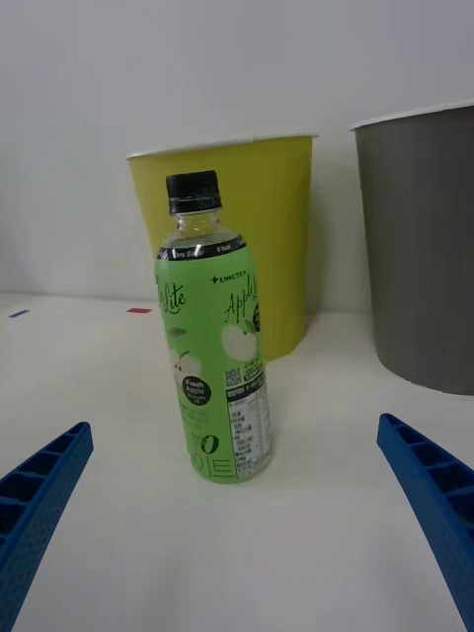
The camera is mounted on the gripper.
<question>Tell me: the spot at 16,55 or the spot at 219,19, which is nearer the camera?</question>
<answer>the spot at 219,19</answer>
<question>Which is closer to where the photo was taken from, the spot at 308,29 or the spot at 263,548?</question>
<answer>the spot at 263,548</answer>
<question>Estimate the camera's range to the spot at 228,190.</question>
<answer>~0.349 m</answer>
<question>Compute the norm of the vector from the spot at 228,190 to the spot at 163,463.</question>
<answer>~0.239 m</answer>
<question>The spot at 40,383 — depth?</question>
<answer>~0.447 m</answer>
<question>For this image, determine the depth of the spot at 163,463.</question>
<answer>~0.301 m</answer>
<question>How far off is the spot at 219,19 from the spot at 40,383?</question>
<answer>~0.475 m</answer>
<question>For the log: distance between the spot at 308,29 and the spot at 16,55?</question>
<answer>~0.441 m</answer>
